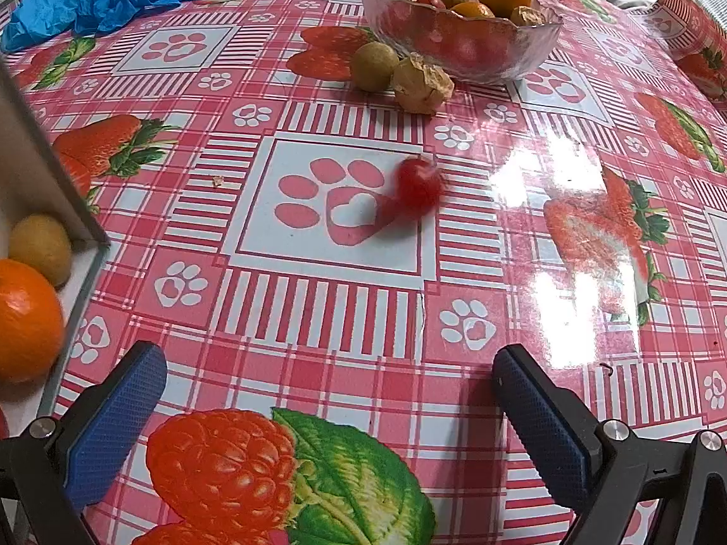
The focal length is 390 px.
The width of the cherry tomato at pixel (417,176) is 1.9 cm.
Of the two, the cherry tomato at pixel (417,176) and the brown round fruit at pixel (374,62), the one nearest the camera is the cherry tomato.
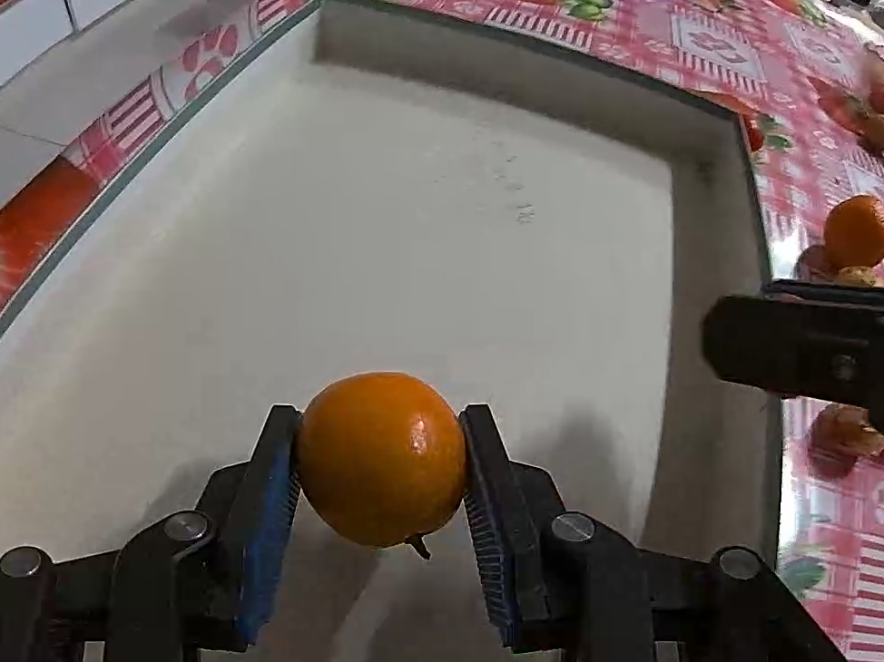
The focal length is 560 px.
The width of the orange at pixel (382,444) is 3.2 cm.
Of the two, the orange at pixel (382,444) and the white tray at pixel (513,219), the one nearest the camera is the orange.
